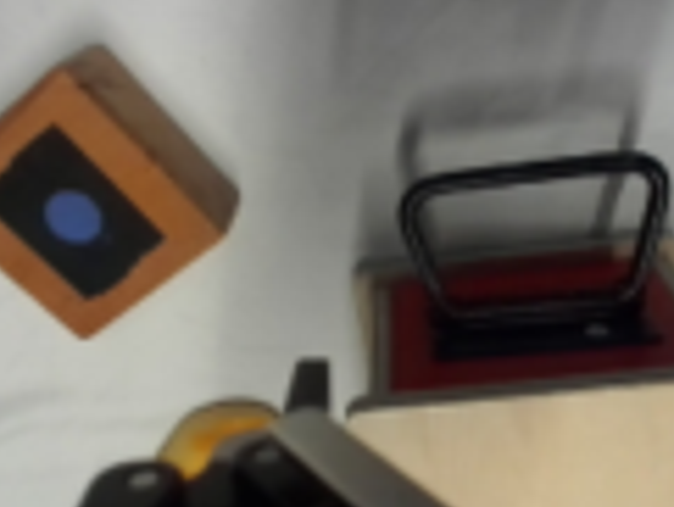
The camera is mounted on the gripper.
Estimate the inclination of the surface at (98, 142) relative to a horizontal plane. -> 1°
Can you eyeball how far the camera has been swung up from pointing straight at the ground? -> 26°
